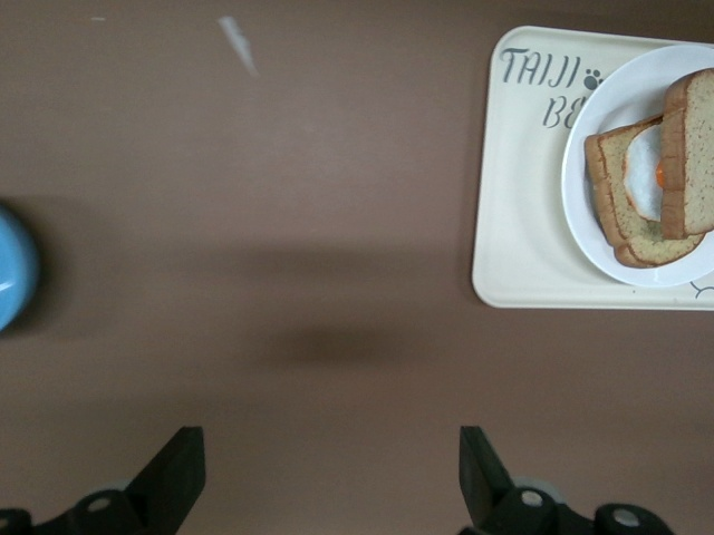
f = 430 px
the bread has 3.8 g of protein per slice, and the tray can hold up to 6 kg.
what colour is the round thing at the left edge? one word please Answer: blue
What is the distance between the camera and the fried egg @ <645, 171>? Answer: 39.5 cm from the camera.
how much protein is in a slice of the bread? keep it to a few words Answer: 3.8 g per slice
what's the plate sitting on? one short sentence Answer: the plate is sitting on a tray.
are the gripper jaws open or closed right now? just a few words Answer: they're open
